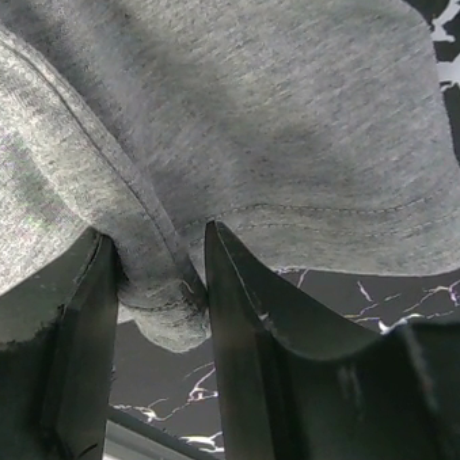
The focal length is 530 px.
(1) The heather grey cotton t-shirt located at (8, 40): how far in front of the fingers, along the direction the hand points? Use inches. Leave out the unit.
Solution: 0.6
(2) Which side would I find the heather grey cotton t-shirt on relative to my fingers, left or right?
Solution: left
